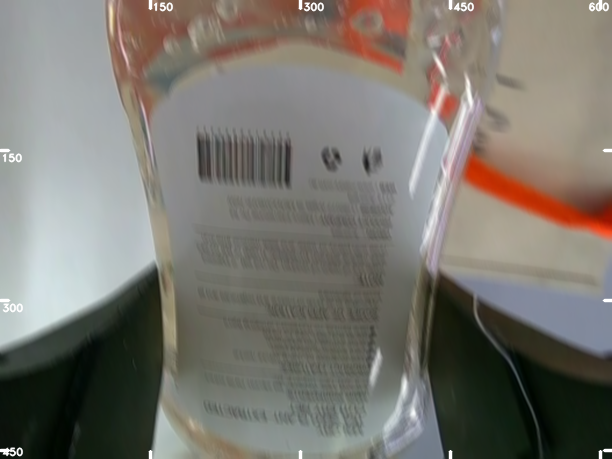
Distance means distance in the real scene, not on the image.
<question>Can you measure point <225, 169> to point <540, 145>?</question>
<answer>24.7 cm</answer>
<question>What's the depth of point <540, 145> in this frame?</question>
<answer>27.6 cm</answer>
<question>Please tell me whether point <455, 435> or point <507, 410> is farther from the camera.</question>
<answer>Point <455, 435></answer>
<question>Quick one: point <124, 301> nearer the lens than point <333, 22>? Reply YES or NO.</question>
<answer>NO</answer>
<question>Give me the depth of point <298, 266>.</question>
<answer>10.0 cm</answer>
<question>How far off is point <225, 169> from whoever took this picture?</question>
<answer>9.3 cm</answer>
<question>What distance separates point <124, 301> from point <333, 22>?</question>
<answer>7.8 cm</answer>
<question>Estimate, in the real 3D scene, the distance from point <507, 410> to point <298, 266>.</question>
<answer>4.9 cm</answer>
